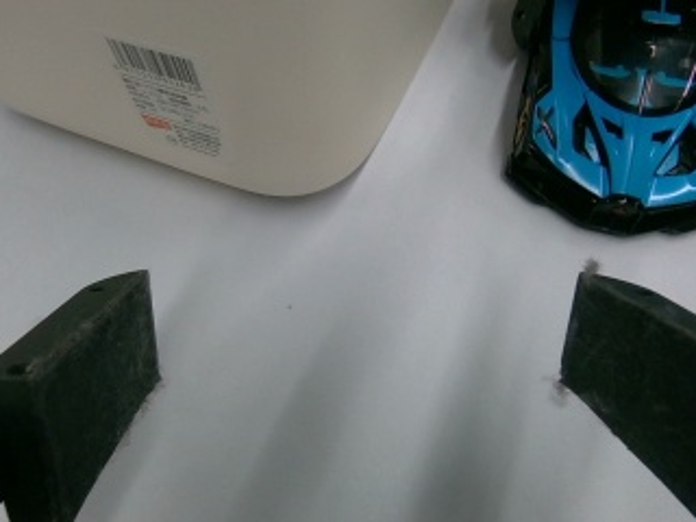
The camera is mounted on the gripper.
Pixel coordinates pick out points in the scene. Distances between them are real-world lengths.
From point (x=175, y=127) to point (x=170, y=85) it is 1.8 centimetres.
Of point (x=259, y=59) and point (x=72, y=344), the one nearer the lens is point (x=72, y=344).
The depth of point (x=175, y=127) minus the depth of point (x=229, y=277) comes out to -2.0 centimetres.
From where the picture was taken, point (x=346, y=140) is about 13.9 centimetres away.
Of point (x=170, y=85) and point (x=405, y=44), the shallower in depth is point (x=170, y=85).
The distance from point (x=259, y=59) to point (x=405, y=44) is 7.2 centimetres.
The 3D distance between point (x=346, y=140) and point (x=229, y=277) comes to 5.8 centimetres.
